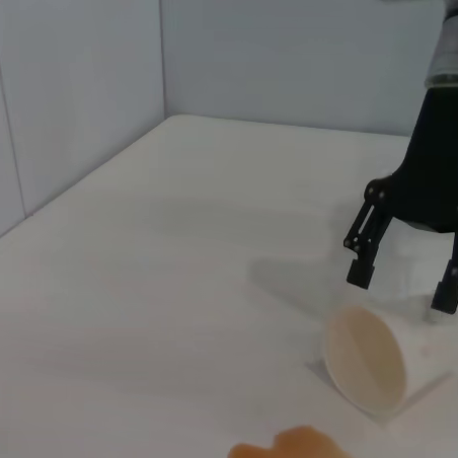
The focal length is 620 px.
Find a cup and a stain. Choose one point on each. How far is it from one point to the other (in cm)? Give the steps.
Cup: pixel (390, 351), depth ≈ 41.5 cm
Stain: pixel (302, 455), depth ≈ 38.7 cm
Offset in the image plane ≈ 8.7 cm
Depth offset = 41.5 - 38.7 = 2.8 cm
Straight-line distance = sqrt(offset in the image plane^2 + depth offset^2) = sqrt(8.7^2 + 2.8^2) = 9.1 cm
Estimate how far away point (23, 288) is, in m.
0.554
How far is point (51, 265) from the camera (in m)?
0.588
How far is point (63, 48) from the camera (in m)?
0.698
